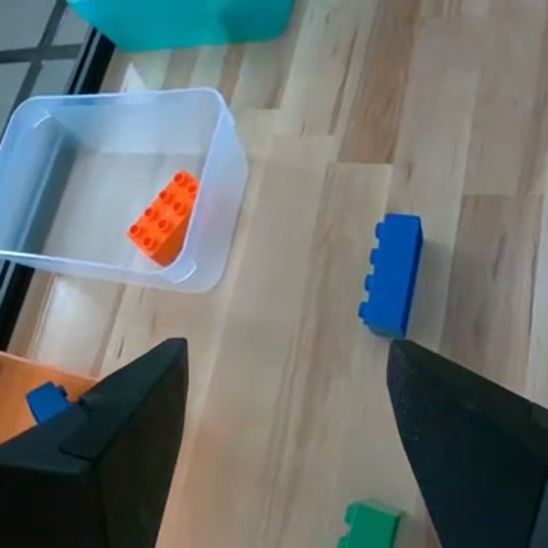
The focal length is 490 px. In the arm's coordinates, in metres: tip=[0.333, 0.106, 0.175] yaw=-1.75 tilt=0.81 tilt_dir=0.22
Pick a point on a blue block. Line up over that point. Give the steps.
Blue block: pixel (393, 274)
Spot straight below the gripper: (402, 430)
Gap right in the picture ≈ 0.009 m
Gap up in the picture ≈ 0.079 m
Picture right, in the arm's axes = (cos(yaw), sin(yaw)) = (cos(-1.75), sin(-1.75)) = (-0.178, -0.984)
Picture up, in the arm's axes = (-sin(yaw), cos(yaw)) = (0.984, -0.178)
Move = gap right * picture right + gap up * picture up = 0.009 * (-0.178, -0.984) + 0.079 * (0.984, -0.178) = (0.076, -0.023) m
New position = tip + move = (0.333, 0.106) + (0.076, -0.023) = (0.409, 0.083) m
Distance to move = sqrt(0.076^2 + (-0.023)^2) = 0.079 m
Lined up to begin with (within 0.02 m)? 0.079 >= 0.02, so no
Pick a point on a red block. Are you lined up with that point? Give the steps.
Red block: pixel (165, 216)
Spot straight below the gripper: (402, 430)
Gap right in the picture ≈ -0.141 m
Gap up in the picture ≈ 0.147 m
Picture right, in the arm's axes = (cos(yaw), sin(yaw)) = (cos(-1.75), sin(-1.75)) = (-0.178, -0.984)
Picture up, in the arm's axes = (-sin(yaw), cos(yaw)) = (0.984, -0.178)
Move = gap right * picture right + gap up * picture up = -0.141 * (-0.178, -0.984) + 0.147 * (0.984, -0.178) = (0.170, 0.113) m
New position = tip + move = (0.333, 0.106) + (0.170, 0.113) = (0.503, 0.219) m
Distance to move = sqrt(0.170^2 + 0.113^2) = 0.204 m
Lined up (within 0.02 m)? 0.204 >= 0.02, so no
